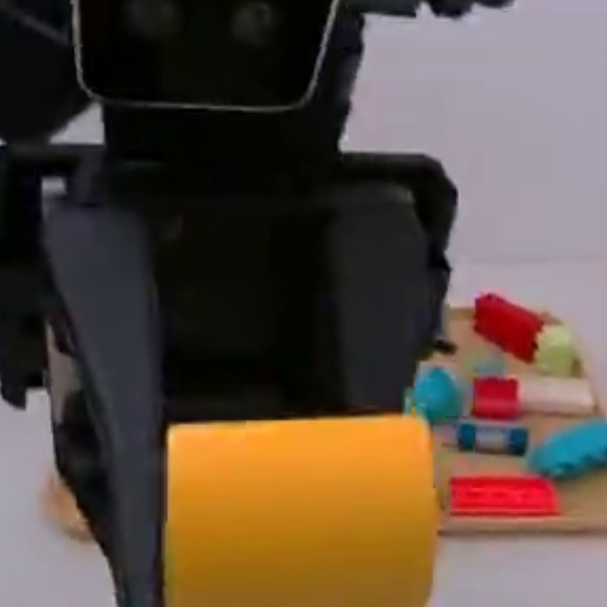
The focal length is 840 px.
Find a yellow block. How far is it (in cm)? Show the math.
Location: (302, 521)
Edges: (164, 577), (431, 567)
Apparent span = √((431 - 164)² + (577 - 567)²) = 267 px
True span ≈ 3.2 cm
Distance from the camera = focal length × true span / apparent span = 840 × 3.2 / 267 = 10.1 cm
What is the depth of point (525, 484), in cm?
52.1
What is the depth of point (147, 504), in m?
0.12
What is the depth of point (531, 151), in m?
0.81
